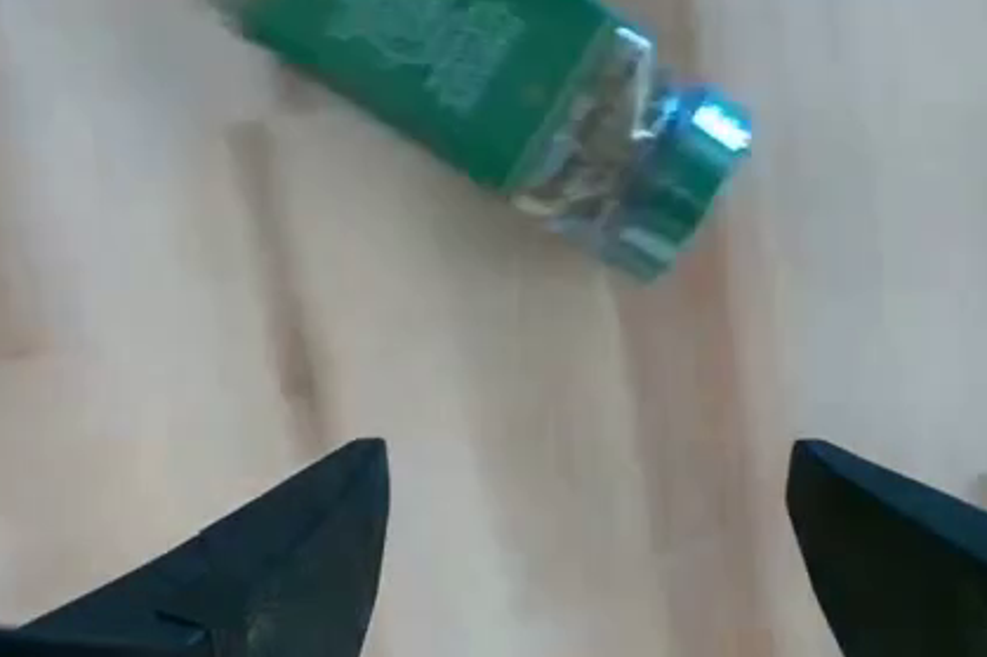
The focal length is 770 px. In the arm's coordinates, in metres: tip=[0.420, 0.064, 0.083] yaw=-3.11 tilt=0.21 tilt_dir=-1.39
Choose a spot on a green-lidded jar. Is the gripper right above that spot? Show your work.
Green-lidded jar: pixel (399, 3)
Going straight down, the gripper lands at: (571, 356)
Offset right in the image ~ -0.036 m
Offset up in the image ~ 0.075 m
Image right, in the arm's axes = (cos(yaw), sin(yaw)) = (cos(-3.11), sin(-3.11)) = (-1.000, -0.032)
Image up, in the arm's axes = (-sin(yaw), cos(yaw)) = (0.032, -1.000)
Move = offset right * image right + offset up * image up = -0.036 * (-1.000, -0.032) + 0.075 * (0.032, -1.000) = (0.038, -0.074) m
Goal = tip + move = (0.420, 0.064) + (0.038, -0.074) = (0.458, -0.010) m
Length of the move = sqrt(0.038**2 + (-0.074)**2) = 0.083 m
Lined up (within 0.02 m)? 0.083 >= 0.02, so no
